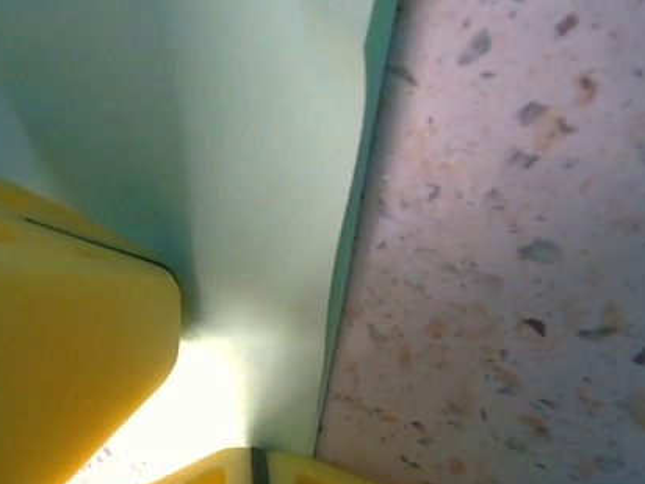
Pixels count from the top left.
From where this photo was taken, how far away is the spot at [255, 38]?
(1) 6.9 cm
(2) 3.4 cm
(1)
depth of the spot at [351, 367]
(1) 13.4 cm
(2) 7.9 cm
(2)
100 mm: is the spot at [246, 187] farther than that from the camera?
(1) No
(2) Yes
(1)
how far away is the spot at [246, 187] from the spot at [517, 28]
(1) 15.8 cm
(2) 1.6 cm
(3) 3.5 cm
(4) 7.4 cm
(3)
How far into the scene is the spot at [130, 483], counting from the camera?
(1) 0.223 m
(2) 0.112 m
(2)
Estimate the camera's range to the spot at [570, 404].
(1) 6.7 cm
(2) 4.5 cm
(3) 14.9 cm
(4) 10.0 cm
(1)
